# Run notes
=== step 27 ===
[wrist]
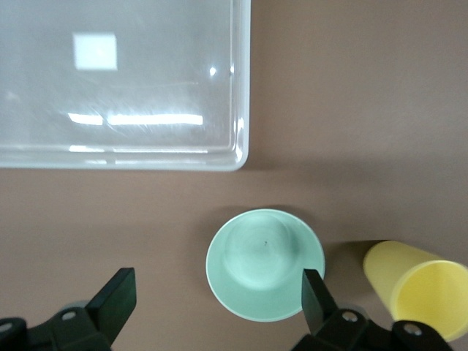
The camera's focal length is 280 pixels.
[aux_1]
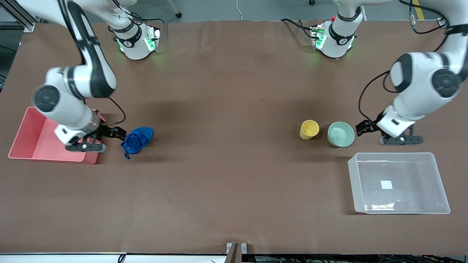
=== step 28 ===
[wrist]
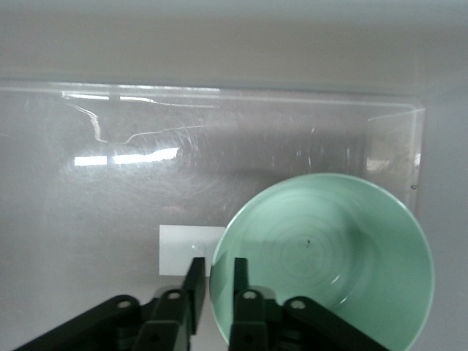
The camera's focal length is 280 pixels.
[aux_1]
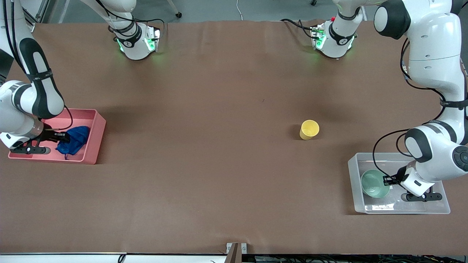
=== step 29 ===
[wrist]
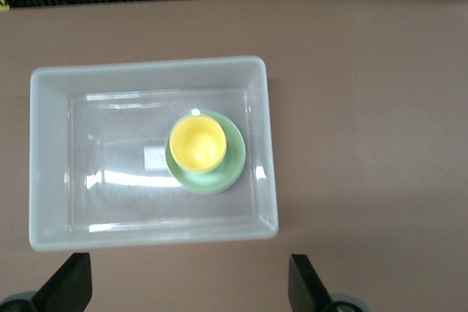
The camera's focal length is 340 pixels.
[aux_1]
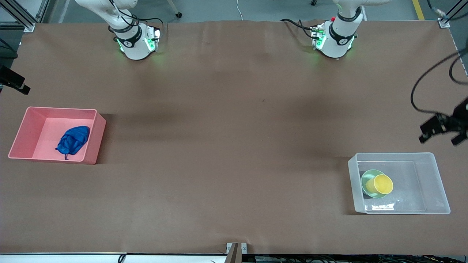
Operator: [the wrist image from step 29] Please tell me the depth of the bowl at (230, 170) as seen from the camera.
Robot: ~487mm.
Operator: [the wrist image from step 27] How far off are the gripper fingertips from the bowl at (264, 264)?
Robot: ~176mm.
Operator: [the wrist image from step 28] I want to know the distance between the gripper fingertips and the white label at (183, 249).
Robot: ~44mm.
